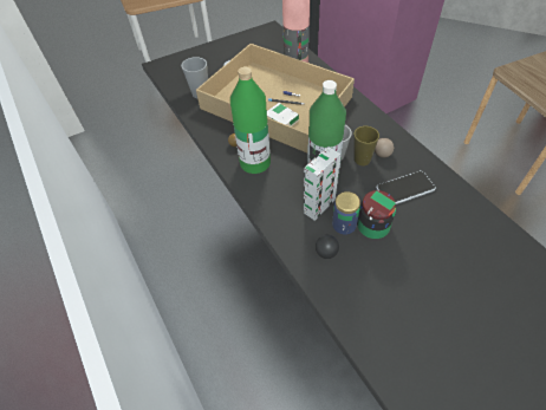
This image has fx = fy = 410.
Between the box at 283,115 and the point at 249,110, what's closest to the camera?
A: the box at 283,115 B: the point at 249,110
B
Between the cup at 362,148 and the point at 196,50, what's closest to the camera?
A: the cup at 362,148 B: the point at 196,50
A
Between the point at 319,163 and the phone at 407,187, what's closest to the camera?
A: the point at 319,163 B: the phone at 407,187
A
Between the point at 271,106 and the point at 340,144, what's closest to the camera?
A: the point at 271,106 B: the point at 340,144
B
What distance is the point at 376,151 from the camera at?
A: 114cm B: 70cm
A
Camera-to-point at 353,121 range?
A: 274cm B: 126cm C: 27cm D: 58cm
B
